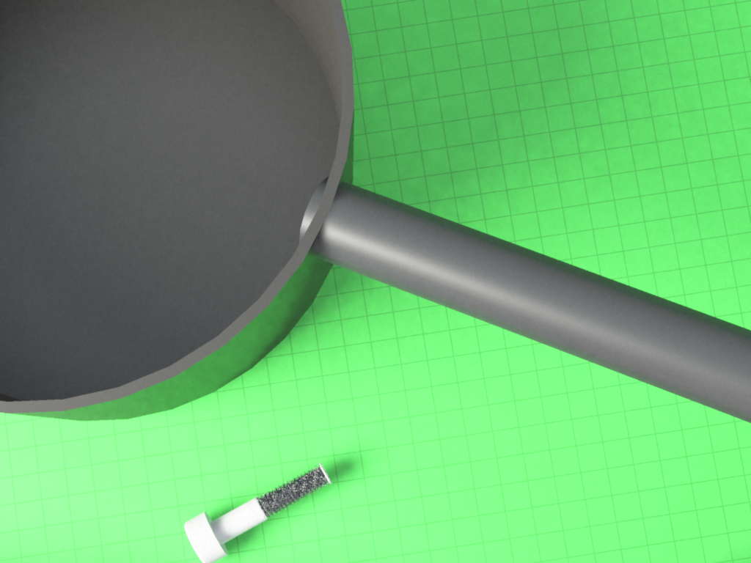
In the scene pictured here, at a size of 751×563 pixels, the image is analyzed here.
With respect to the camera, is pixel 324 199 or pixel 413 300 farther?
pixel 413 300

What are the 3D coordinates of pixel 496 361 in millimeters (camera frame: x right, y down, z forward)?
(39, 25, 475)

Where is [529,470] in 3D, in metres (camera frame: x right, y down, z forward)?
(0.049, 0.060, 0.470)

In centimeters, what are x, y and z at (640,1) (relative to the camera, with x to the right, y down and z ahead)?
(8.8, -9.3, 49.1)

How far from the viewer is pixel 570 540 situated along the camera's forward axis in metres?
0.467

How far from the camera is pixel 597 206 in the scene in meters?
0.482

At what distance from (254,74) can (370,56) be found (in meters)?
0.039

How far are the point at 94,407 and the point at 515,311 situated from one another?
11.3cm

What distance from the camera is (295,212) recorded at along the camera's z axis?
1.568ft

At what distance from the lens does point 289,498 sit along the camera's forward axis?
45.9cm

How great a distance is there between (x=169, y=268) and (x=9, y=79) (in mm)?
82

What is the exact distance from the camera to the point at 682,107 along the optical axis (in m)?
0.486

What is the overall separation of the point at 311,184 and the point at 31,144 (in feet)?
0.302

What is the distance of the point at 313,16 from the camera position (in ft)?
1.466

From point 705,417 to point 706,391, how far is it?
113 mm

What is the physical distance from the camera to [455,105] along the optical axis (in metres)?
0.487

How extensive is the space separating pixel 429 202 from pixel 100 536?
5.89 inches

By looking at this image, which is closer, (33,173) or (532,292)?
(532,292)

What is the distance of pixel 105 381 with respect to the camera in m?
0.471

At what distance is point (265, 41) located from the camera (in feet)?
1.595
